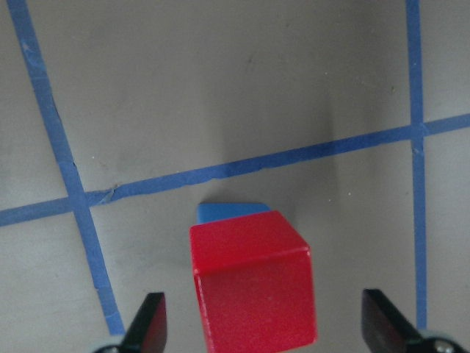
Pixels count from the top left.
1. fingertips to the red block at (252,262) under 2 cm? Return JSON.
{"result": false}
